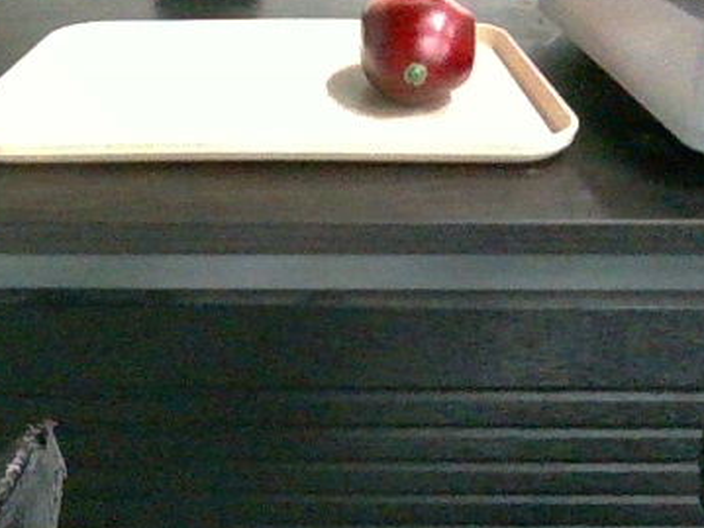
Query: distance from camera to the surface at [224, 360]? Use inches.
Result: 13.6 inches
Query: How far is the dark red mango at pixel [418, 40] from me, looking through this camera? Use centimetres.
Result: 40.5 centimetres
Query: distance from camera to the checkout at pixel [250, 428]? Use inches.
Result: 14.2 inches
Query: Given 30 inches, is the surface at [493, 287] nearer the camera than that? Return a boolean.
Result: true
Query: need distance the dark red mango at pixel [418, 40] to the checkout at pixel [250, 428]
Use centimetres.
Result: 21.1 centimetres
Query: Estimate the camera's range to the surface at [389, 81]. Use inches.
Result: 16.3 inches
